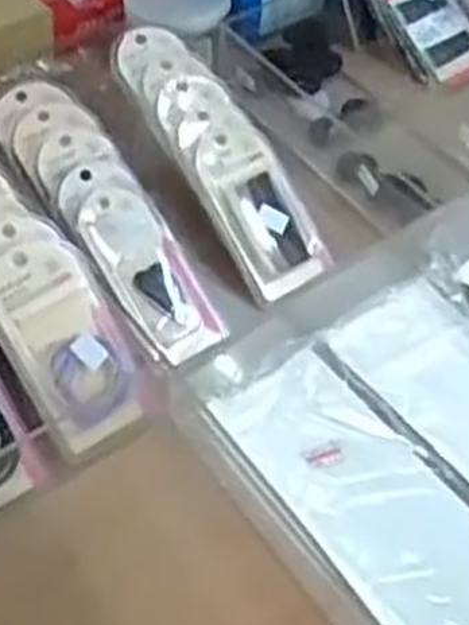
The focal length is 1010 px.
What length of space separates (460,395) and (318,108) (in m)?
0.298

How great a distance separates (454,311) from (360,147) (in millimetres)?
174

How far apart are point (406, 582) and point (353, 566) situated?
33 mm

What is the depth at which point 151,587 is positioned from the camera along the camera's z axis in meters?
0.630

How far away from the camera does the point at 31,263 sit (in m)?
0.651

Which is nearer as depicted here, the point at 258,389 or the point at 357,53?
the point at 258,389

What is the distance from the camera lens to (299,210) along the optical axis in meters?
0.779

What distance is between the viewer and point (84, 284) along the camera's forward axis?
0.662 meters

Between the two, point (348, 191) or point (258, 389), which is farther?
point (348, 191)

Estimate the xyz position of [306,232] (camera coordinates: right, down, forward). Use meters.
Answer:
(0.055, -0.062, 0.771)

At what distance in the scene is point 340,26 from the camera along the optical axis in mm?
919

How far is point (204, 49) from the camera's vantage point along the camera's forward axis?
0.880 metres

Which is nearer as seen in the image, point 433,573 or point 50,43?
point 433,573

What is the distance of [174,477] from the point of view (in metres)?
0.663

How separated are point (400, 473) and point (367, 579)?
77mm

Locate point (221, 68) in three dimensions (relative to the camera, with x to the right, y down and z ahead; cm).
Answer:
(-1.1, -21.7, 88.3)

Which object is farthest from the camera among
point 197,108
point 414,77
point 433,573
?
point 414,77

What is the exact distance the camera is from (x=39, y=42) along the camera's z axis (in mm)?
828

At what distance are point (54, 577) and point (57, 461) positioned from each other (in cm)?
7.4

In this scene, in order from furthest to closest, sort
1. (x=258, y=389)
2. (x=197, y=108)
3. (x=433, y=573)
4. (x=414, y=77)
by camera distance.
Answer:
(x=414, y=77)
(x=197, y=108)
(x=258, y=389)
(x=433, y=573)

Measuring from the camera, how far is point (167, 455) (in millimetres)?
669

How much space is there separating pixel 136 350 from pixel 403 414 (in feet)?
0.618

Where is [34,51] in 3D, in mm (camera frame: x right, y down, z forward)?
(-168, -219, 830)
